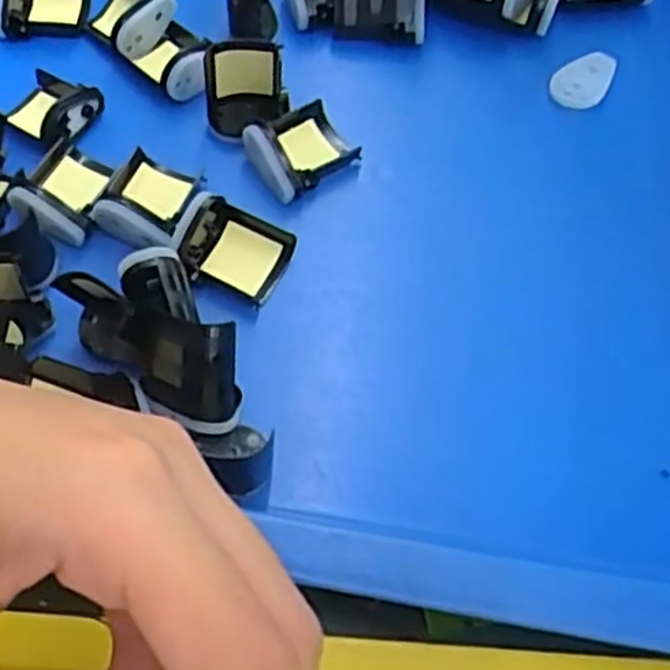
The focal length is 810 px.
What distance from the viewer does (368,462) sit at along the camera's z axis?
28.8cm

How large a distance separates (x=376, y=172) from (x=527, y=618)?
0.598 ft

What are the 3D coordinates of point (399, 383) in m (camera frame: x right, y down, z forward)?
(0.022, 0.016, 0.301)

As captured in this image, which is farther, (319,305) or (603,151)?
(603,151)

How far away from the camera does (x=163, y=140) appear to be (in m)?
0.34

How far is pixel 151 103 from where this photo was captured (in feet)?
1.15

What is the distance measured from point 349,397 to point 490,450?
0.05 m

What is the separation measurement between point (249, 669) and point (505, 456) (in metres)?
0.18

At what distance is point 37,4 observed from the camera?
0.39 m

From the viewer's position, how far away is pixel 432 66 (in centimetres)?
37.0

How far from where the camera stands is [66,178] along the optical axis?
0.33 meters

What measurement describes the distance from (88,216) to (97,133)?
2.14 inches

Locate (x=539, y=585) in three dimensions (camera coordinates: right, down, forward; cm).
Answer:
(5.4, 6.6, 24.0)

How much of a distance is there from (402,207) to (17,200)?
0.16 meters

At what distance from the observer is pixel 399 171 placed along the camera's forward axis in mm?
345

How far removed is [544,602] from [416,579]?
0.03m

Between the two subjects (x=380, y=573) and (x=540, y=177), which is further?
(x=540, y=177)

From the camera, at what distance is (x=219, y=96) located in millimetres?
341

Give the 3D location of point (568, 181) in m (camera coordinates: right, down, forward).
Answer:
(0.095, -0.065, 0.347)

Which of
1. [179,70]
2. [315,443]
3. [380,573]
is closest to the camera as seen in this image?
[380,573]

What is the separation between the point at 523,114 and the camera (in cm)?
35.6

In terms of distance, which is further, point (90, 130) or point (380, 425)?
point (90, 130)

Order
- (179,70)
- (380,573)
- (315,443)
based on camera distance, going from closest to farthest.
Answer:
1. (380,573)
2. (315,443)
3. (179,70)
